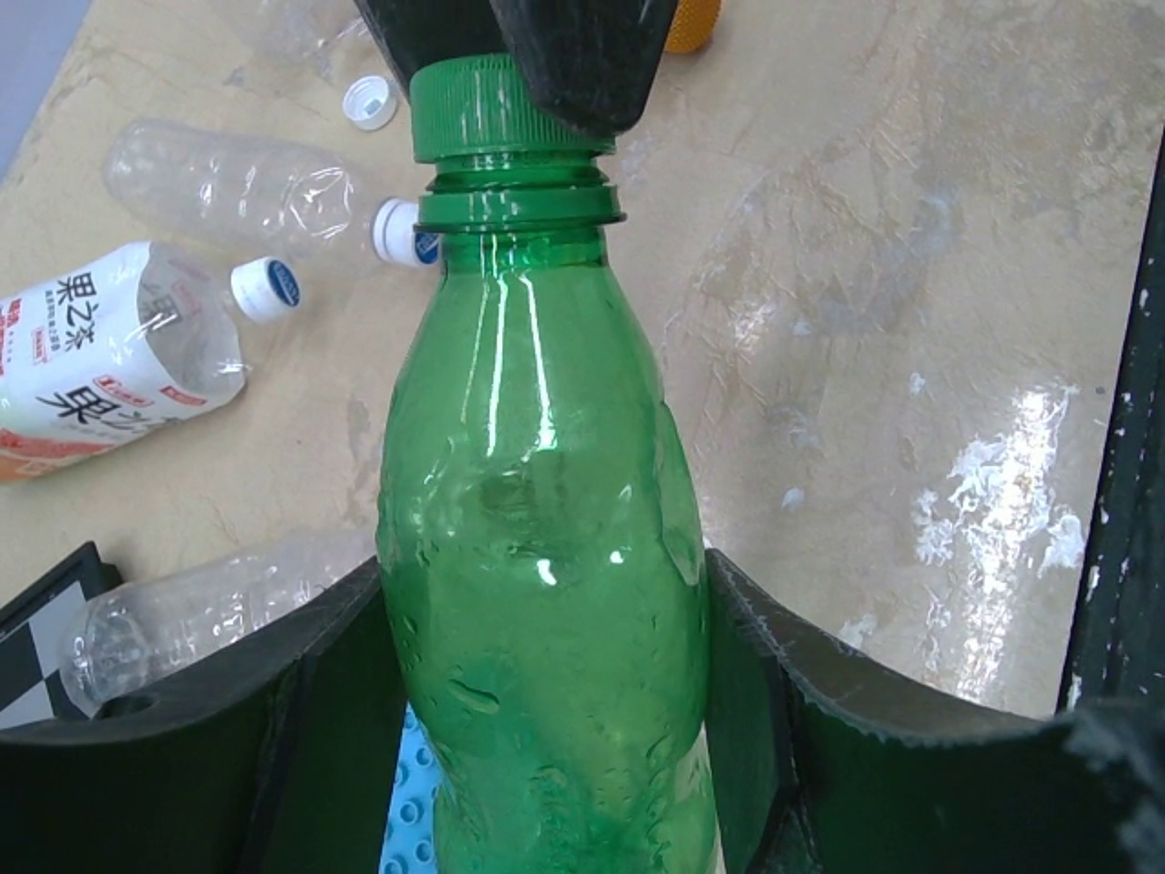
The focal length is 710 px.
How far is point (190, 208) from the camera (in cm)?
37.5
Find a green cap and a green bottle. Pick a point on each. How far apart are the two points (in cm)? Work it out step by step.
Green cap: at (476, 108), depth ~ 9.1 cm
Green bottle: at (539, 541), depth ~ 9.8 cm
Difference across the image ~ 5.7 cm
Depth difference = 9.8 - 9.1 = 0.7 cm
Distance = sqrt(difference across the image**2 + depth difference**2) = sqrt(5.7**2 + 0.7**2) = 5.7 cm
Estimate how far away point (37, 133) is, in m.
0.515
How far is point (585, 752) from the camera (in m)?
0.106
